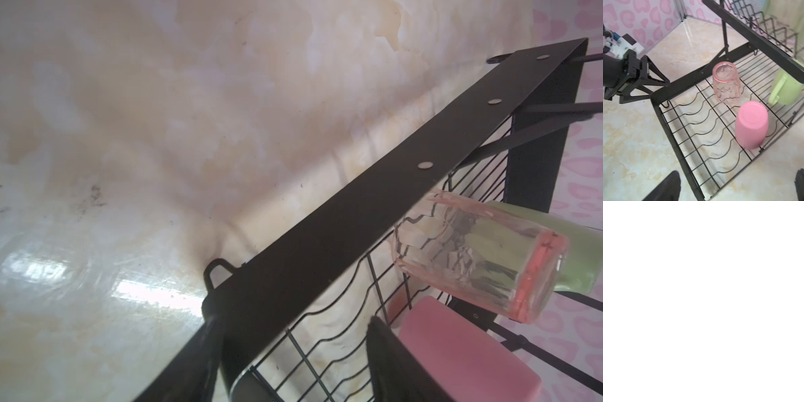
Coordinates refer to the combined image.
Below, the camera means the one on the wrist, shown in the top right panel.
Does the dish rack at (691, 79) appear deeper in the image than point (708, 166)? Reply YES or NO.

YES

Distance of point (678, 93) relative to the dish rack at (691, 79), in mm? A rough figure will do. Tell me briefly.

It comes to 59 mm.

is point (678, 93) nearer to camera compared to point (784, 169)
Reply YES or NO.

NO

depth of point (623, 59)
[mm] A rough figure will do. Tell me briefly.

I'd say 334 mm.

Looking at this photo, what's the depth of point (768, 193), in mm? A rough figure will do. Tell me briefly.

Its depth is about 278 mm.

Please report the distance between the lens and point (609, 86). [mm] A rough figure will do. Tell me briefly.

It's about 324 mm away.

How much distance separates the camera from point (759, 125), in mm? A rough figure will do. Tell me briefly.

About 235 mm.

